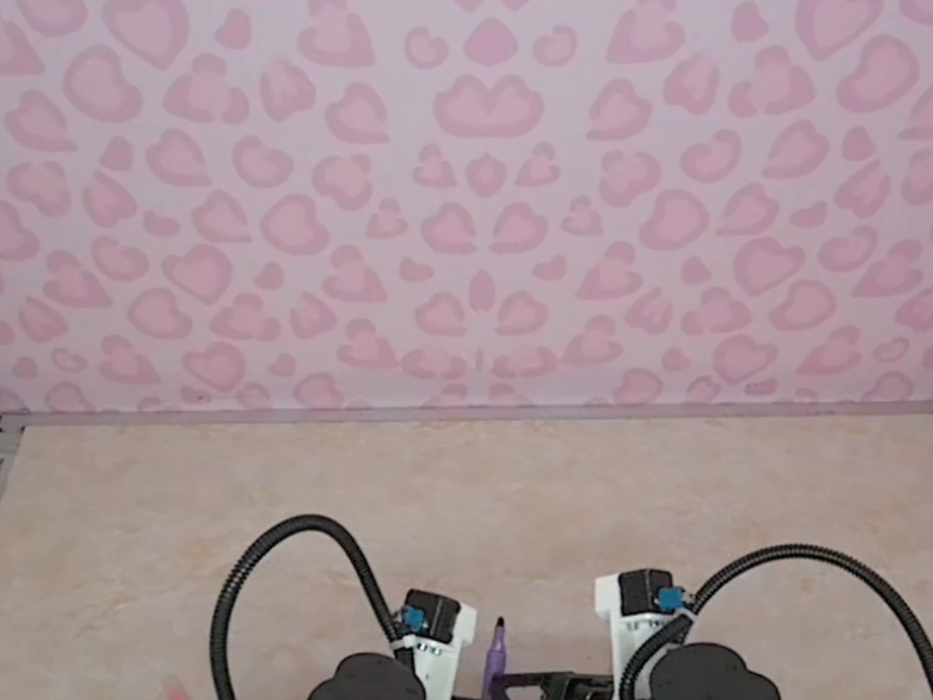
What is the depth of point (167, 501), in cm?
116.5
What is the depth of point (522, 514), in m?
1.145
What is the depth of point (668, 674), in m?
0.617
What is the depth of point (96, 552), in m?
1.116
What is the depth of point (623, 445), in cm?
120.9
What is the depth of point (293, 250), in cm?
109.5
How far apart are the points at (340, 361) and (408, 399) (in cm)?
9.8
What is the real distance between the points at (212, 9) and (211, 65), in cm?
5.3
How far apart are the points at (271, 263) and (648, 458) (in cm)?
47.0
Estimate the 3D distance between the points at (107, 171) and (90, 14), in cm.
15.3
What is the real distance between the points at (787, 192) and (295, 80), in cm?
49.7
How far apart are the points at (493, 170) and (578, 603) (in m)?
0.440
